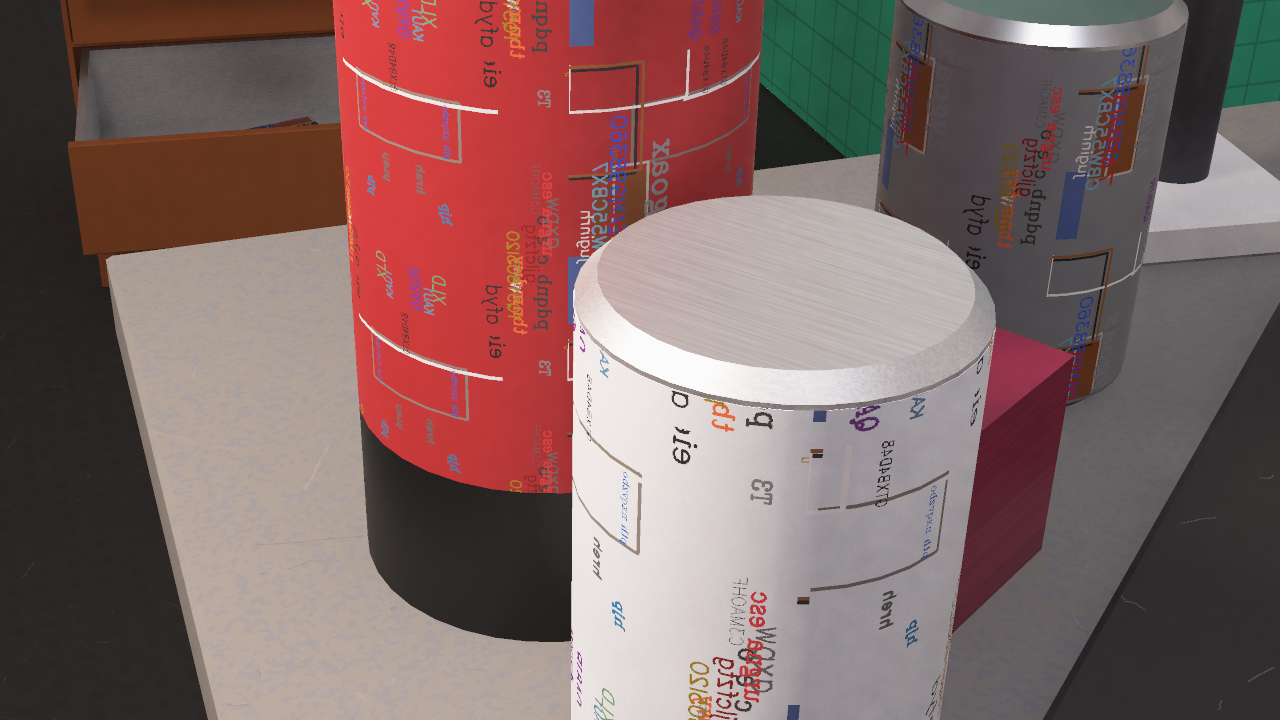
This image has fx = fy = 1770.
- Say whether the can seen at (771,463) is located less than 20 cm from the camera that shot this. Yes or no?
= No
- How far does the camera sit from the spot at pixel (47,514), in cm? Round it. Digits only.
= 150
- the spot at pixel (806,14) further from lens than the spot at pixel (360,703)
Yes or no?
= Yes
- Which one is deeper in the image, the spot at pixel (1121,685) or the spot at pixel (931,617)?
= spot at pixel (1121,685)
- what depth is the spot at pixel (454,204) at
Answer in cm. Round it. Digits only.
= 34
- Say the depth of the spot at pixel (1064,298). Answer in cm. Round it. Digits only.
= 46
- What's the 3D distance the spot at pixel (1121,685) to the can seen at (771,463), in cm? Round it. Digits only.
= 12
